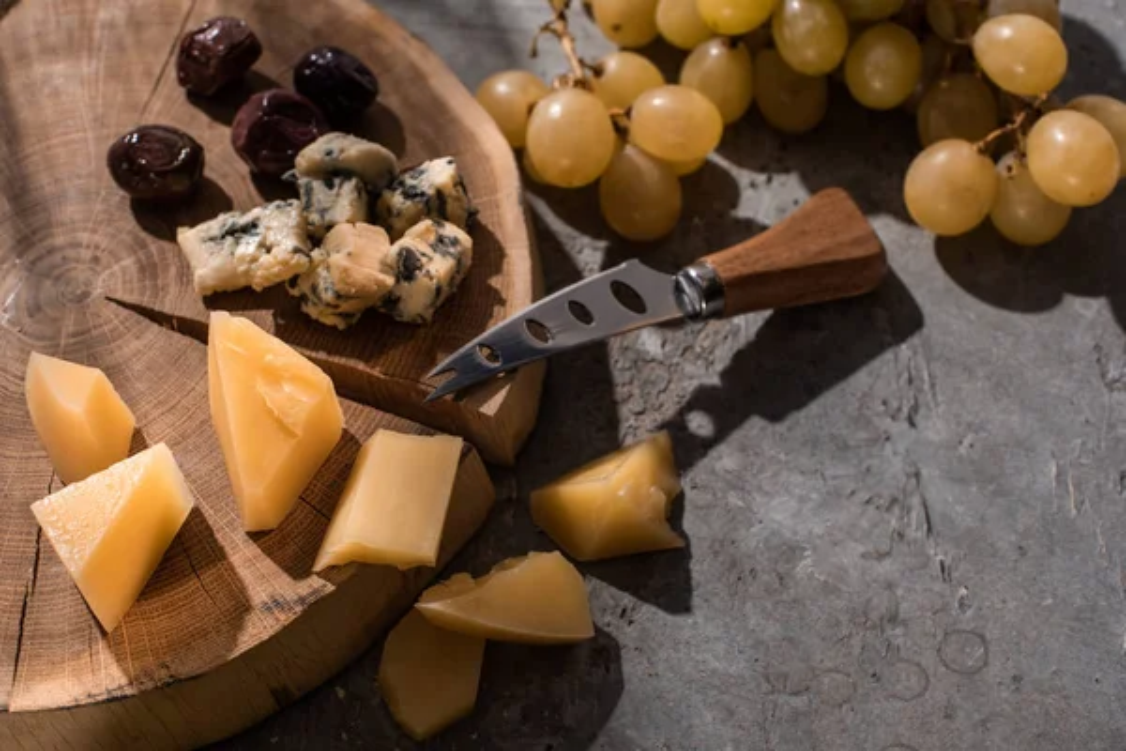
how far away is pixel (x=867, y=460) from the camera in this shot
[A] 1658 mm [B] 544 mm [C] 311 mm [D] 949 mm
-> B
I want to know how far the dark olive located at (x=156, y=162) is from the camera.
[A] 530 mm [B] 1504 mm [C] 314 mm [D] 893 mm
-> A
The blue cheese chunk located at (x=246, y=248) to the dark olive located at (x=156, y=162), how far?
[A] 72 mm [B] 38 mm
-> B
Next, the distance between the cheese knife located at (x=685, y=293) and the green grape located at (x=569, y=137).
[A] 32 mm [B] 60 mm
-> B
Work out how far pixel (x=867, y=460) is from pixel (x=946, y=438).
[A] 24 mm [B] 42 mm
-> A
What's the depth to the green grape located at (x=569, y=137)?
[A] 266 mm [B] 559 mm
-> B
Is the blue cheese chunk located at (x=246, y=248) at less than 400 mm from the camera?
[A] Yes [B] No
-> B
Estimate the real-world distance between pixel (x=378, y=547) and pixel (x=113, y=500).
[A] 216 mm [B] 119 mm [C] 65 mm [D] 393 mm
-> C
